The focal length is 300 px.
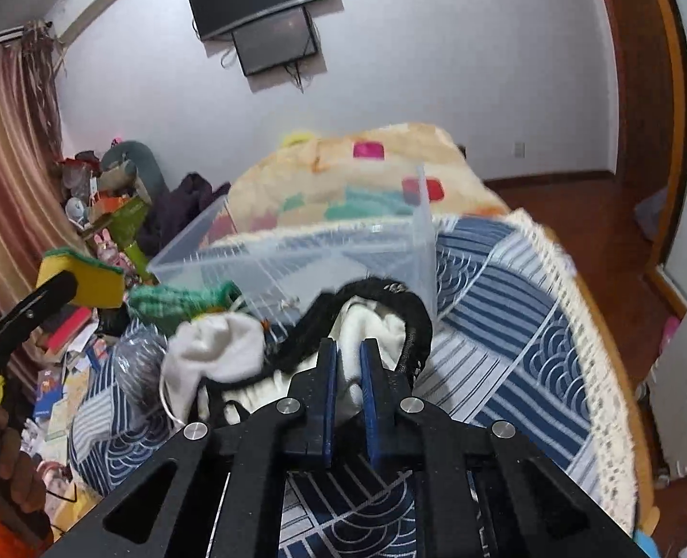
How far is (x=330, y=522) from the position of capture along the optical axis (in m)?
0.116

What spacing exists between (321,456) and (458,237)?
0.259 meters

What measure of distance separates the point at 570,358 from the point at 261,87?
5.367 ft

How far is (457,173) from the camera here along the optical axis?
2.062ft

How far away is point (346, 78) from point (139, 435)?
157.0 centimetres

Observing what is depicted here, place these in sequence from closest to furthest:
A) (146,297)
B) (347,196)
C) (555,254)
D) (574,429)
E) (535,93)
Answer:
(574,429)
(146,297)
(555,254)
(347,196)
(535,93)

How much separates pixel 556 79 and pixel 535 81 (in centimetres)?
16.5

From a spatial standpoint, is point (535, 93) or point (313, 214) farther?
point (535, 93)

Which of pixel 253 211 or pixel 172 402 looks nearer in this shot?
pixel 172 402

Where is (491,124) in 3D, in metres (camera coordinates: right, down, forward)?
(0.826, -0.866, 1.348)

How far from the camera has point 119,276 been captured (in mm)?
174

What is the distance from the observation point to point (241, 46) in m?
1.058

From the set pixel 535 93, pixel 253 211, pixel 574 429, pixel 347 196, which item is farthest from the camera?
pixel 535 93

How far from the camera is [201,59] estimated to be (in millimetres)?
1128

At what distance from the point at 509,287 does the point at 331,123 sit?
1465 millimetres

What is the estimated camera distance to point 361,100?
1.319m

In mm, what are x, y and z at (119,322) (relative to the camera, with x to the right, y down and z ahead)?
(-606, 118, 630)

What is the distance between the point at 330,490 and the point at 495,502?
0.113m

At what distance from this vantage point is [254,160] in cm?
152.9

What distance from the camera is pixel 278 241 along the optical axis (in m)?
0.369

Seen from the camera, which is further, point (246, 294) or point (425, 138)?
point (425, 138)

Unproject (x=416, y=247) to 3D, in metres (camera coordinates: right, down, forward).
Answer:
(0.043, -0.019, 0.170)

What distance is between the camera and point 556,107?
121.1 centimetres
